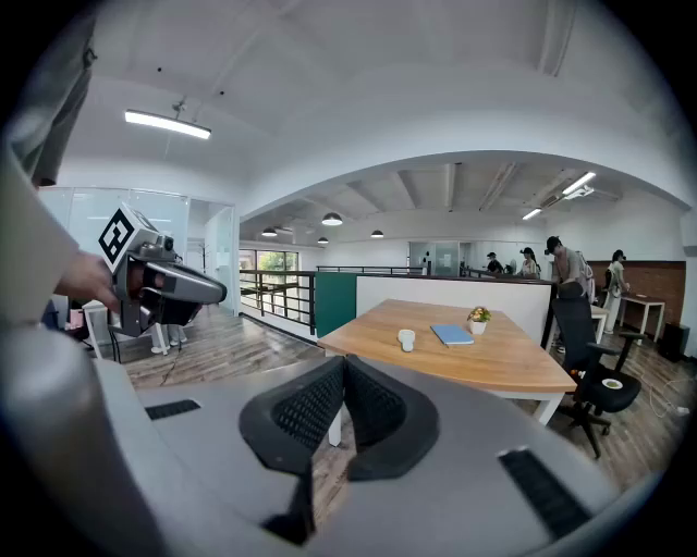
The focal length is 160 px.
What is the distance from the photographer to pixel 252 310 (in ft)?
10.395

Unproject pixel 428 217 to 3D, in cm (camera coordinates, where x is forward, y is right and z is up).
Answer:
(635.9, 328.8, 243.4)

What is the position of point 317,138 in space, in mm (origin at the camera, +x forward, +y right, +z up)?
(1983, -484, 1995)

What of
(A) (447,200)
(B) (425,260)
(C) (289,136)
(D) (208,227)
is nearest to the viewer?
(C) (289,136)

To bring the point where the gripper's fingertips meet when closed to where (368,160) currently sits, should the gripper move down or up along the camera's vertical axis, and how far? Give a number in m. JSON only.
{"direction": "up", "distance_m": 1.325}

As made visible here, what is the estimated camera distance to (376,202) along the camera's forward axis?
19.632 feet

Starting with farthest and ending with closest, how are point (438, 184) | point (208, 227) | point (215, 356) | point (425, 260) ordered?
point (425, 260)
point (438, 184)
point (208, 227)
point (215, 356)

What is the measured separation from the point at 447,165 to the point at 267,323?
5.313 meters

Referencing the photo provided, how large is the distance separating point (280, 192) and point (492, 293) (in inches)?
120.04

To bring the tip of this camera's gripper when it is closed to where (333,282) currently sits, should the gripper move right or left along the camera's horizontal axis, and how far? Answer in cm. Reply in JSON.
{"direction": "left", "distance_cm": 19.0}

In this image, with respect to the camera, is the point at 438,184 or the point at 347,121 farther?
the point at 438,184

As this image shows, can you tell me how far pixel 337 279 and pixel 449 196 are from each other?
538.2cm

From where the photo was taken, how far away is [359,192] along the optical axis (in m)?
5.112

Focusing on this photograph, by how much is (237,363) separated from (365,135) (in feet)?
9.961

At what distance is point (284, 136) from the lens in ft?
7.773

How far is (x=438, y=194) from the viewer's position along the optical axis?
17.029 feet

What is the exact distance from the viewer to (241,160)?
282.6 cm

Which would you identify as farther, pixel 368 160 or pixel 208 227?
pixel 208 227

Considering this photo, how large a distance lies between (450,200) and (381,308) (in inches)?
233.43

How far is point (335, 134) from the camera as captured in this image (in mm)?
1818

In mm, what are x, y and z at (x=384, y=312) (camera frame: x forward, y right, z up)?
(1111, 239, -265)

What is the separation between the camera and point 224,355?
1633 mm

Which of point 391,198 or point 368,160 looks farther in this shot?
point 391,198

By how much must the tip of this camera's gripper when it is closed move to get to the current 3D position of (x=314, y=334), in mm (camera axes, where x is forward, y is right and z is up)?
(2148, -514, -809)

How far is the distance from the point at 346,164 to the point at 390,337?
75.74 inches

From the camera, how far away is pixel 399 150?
143.2 centimetres

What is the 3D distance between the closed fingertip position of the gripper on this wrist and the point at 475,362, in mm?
653
